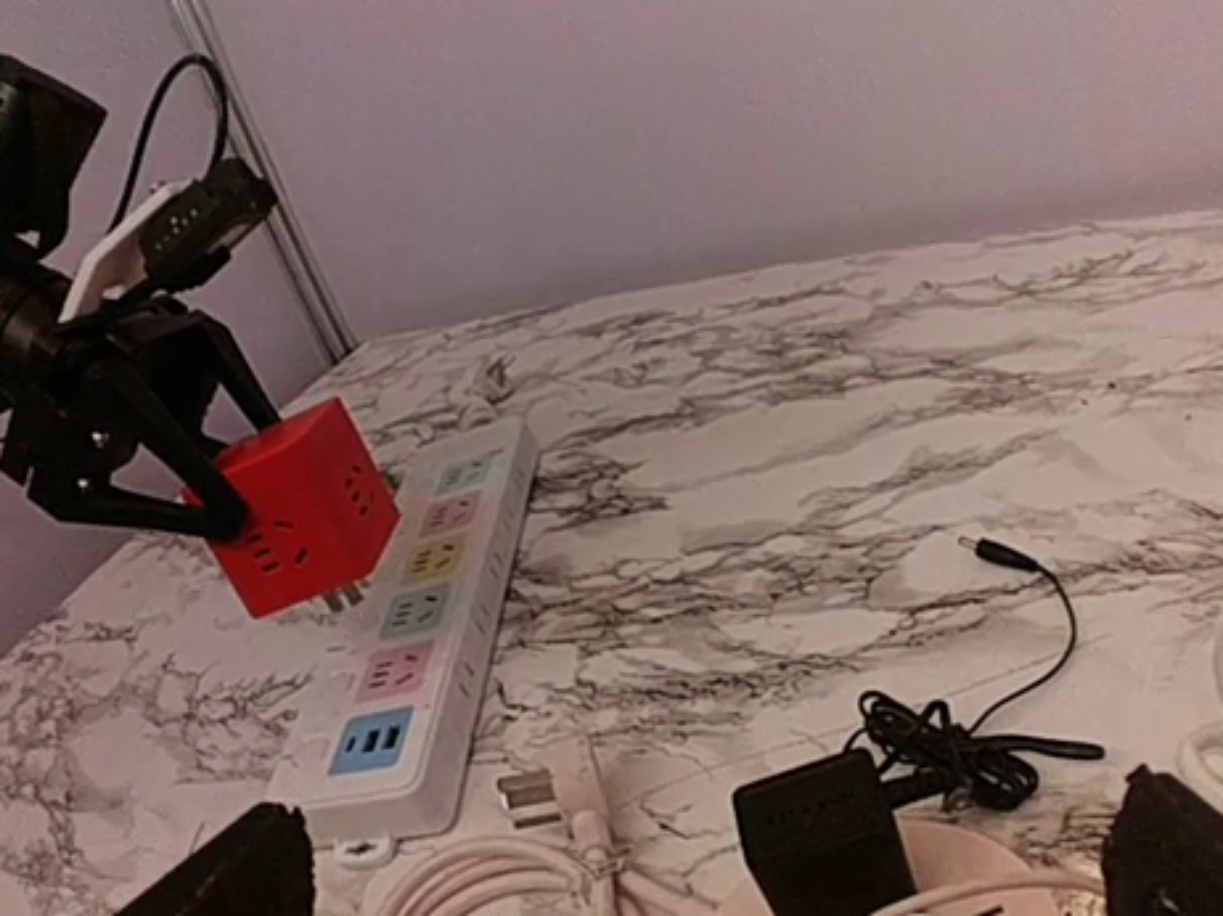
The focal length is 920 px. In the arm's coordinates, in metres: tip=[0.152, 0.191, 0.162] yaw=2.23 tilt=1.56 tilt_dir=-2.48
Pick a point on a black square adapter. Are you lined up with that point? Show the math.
Black square adapter: at (814, 824)
Spot straight below the gripper: below the image
Error right in the image ≈ -0.001 m
Error up in the image ≈ 0.066 m
Image right, in the arm's axes = (cos(yaw), sin(yaw)) = (cos(2.23), sin(2.23)) = (-0.612, 0.790)
Image up, in the arm's axes = (-sin(yaw), cos(yaw)) = (-0.790, -0.612)
Move = error right × image right + error up × image up = -0.001 × (-0.612, 0.790) + 0.066 × (-0.790, -0.612) = (-0.052, -0.041) m
New position = tip + move = (0.152, 0.191) + (-0.052, -0.041) = (0.100, 0.150) m
Length of the move = √((-0.052)² + (-0.041)²) = 0.066 m
Lined up (within 0.02 m)? 0.066 ≥ 0.02, so no
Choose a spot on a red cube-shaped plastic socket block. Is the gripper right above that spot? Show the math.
Red cube-shaped plastic socket block: at (321, 501)
Spot straight below the gripper: below the image
Error right in the image ≈ -0.153 m
Error up in the image ≈ 0.204 m
Image right, in the arm's axes = (cos(yaw), sin(yaw)) = (cos(2.23), sin(2.23)) = (-0.612, 0.790)
Image up, in the arm's axes = (-sin(yaw), cos(yaw)) = (-0.790, -0.612)
Move = error right × image right + error up × image up = -0.153 × (-0.612, 0.790) + 0.204 × (-0.790, -0.612) = (-0.068, -0.246) m
New position = tip + move = (0.152, 0.191) + (-0.068, -0.246) = (0.084, -0.055) m
Length of the move = √((-0.068)² + (-0.246)²) = 0.255 m
Lined up (within 0.02 m)? 0.255 ≥ 0.02, so no
